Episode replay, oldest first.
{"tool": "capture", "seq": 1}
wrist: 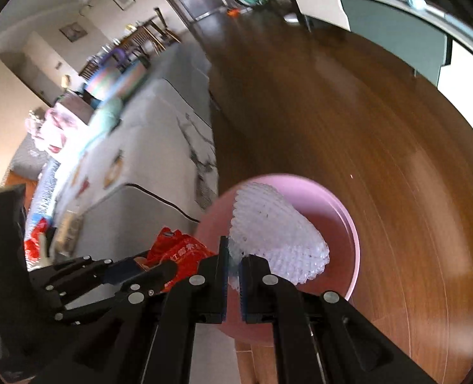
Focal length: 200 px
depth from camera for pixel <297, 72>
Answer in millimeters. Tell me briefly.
Pixel <297, 72> sits about 841 mm away.

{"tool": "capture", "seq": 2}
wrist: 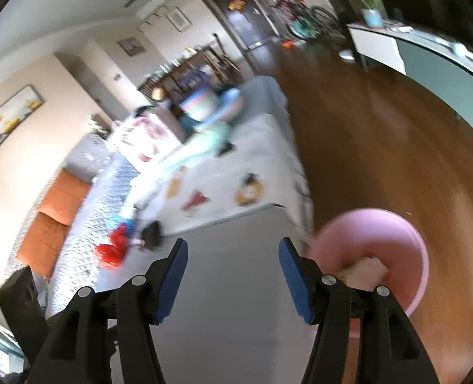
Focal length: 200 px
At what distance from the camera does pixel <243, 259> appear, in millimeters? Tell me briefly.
Roughly 264 mm.

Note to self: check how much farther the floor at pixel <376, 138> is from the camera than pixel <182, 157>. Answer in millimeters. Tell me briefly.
159 mm behind.

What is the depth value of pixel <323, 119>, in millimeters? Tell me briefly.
Approximately 1026 mm.

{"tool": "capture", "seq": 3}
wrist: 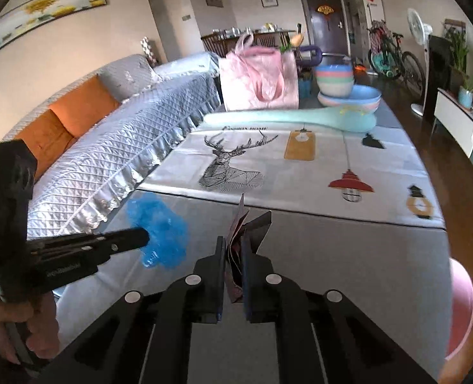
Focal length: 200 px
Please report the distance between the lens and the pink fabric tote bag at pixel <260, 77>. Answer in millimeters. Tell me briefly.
Approximately 399 mm.

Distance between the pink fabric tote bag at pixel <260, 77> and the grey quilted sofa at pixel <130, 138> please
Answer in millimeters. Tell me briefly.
Around 765 mm.

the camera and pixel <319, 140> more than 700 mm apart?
no

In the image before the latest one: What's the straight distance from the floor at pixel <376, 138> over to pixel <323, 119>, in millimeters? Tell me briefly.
Somewhere around 374 mm.

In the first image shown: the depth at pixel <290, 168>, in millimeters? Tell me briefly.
Close to 612 mm.

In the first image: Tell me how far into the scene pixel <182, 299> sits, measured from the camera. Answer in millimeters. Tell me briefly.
The camera is 66 mm from pixel <182, 299>.

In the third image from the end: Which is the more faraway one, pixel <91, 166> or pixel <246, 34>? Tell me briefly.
Pixel <246, 34> is the farther one.

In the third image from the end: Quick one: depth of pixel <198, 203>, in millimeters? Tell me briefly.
Maybe 360 mm.

